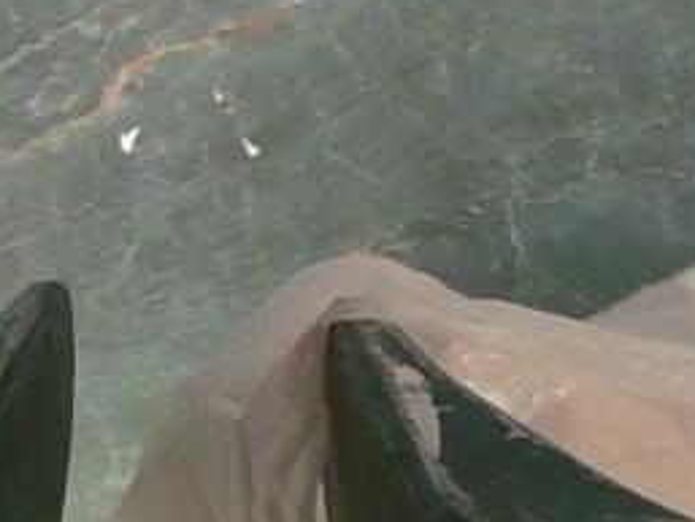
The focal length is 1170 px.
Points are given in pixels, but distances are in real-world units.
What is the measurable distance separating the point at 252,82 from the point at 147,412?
130 mm

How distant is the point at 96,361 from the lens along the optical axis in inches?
17.05

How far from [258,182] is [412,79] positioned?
69 millimetres

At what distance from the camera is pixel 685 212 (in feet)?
1.412

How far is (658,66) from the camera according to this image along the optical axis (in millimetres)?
436

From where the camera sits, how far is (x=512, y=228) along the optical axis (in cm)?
43.2

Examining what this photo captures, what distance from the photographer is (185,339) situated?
0.432 metres

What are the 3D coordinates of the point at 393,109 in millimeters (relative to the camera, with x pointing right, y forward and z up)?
(16, 438, 57)

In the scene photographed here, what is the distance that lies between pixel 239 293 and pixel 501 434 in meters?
0.338

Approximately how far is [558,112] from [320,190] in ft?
0.299

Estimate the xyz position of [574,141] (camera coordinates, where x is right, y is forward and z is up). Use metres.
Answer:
(0.081, 0.434, 0.044)

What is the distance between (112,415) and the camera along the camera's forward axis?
0.430m

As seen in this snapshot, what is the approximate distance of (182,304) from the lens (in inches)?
17.09

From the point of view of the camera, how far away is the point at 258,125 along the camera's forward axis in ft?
1.443

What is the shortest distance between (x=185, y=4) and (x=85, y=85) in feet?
0.165

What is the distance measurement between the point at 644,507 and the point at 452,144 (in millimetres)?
356

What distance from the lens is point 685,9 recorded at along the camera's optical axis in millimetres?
438

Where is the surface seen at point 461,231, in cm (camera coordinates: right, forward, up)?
(4.0, 43.3, 1.2)
